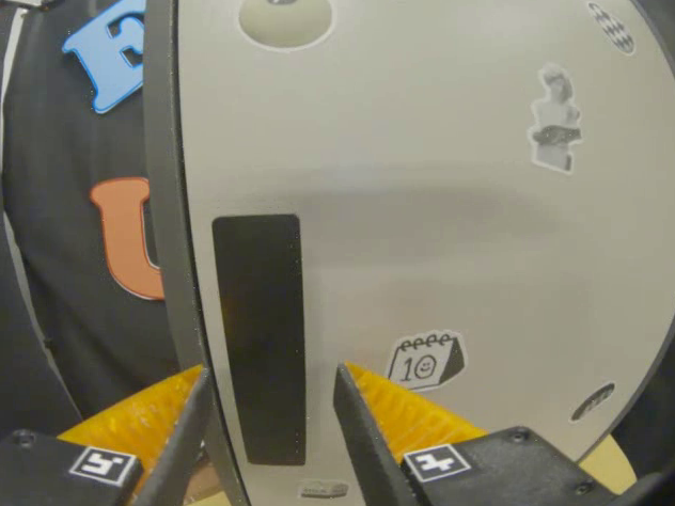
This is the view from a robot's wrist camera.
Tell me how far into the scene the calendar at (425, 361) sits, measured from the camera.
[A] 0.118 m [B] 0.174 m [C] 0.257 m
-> B
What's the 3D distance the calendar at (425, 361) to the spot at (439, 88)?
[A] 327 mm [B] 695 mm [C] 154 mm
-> C
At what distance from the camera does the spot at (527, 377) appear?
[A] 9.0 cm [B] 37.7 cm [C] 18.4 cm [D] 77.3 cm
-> C
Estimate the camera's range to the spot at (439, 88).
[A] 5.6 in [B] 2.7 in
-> A
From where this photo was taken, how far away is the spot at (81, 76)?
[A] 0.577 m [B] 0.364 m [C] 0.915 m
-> A
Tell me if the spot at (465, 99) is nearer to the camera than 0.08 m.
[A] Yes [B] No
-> B
